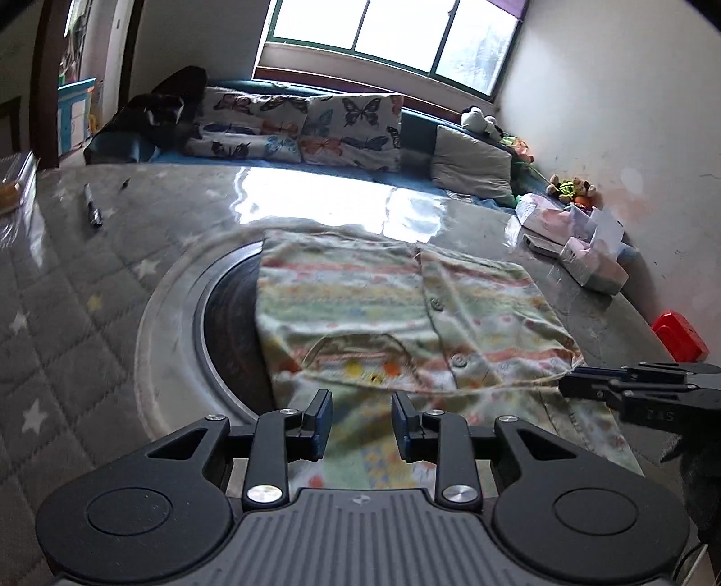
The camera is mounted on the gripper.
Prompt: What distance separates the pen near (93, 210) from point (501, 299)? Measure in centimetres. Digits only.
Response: 48.1

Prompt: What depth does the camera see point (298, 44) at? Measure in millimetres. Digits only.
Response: 1905

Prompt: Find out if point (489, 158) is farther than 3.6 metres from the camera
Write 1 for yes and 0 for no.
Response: 0

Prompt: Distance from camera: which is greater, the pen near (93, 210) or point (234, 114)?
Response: point (234, 114)

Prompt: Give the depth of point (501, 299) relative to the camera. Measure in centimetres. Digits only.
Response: 35.3

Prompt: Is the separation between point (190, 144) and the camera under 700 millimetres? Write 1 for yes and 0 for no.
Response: 0

